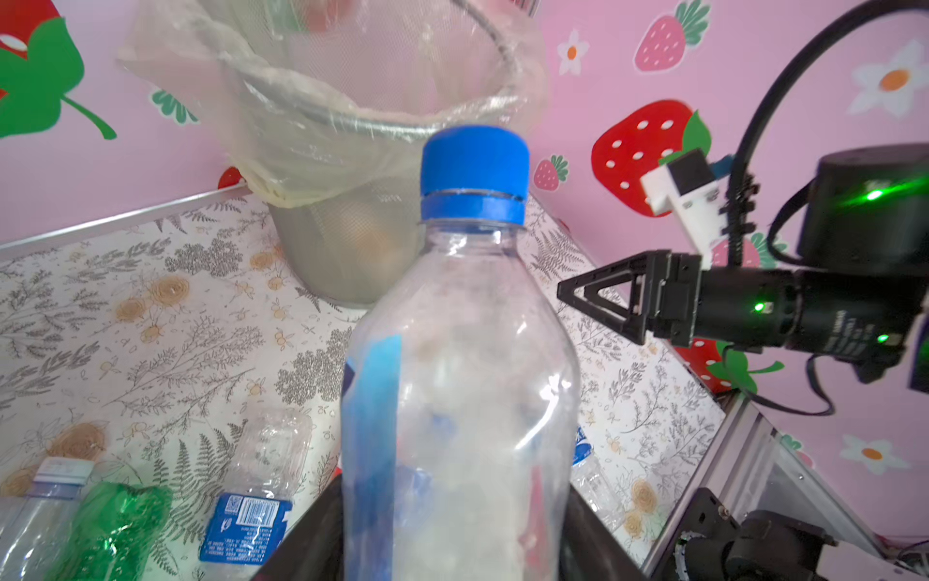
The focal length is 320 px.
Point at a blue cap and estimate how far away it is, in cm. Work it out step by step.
Location: (475, 158)
Opposite edges: (421, 171), (529, 176)
Span in the image = √((529 - 421)² + (176 - 171)²) = 108 px
Physical span ≈ 2.7 cm
Distance = focal length · physical span / span in the image = 320 · 2.7 / 108 = 8.0 cm
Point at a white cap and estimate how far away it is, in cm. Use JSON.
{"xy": [72, 475], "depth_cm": 28.0}
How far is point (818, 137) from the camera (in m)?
0.391
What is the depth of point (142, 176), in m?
0.431
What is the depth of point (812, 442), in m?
0.537
